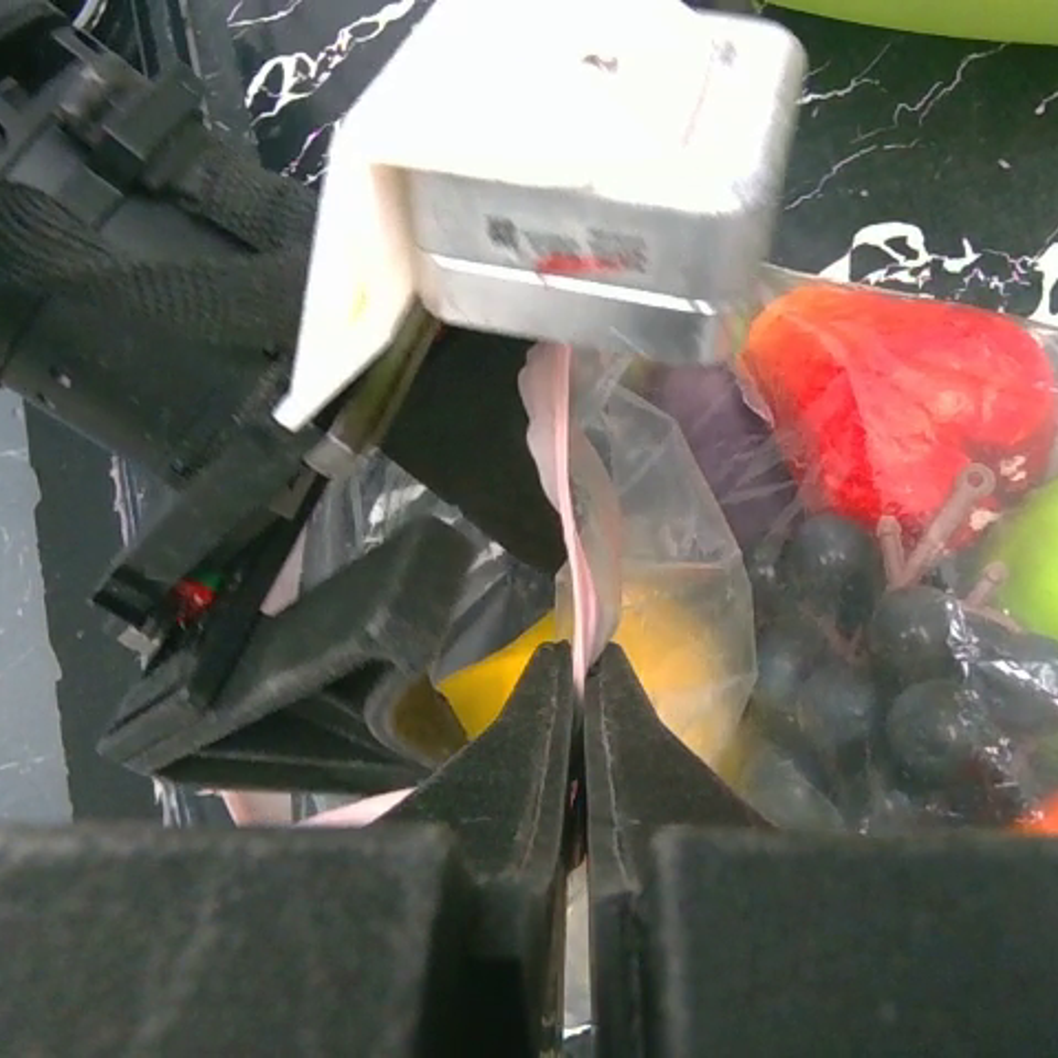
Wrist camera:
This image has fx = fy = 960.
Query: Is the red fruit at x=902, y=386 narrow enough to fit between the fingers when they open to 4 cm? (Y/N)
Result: N
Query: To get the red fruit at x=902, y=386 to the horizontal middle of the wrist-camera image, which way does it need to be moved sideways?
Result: left
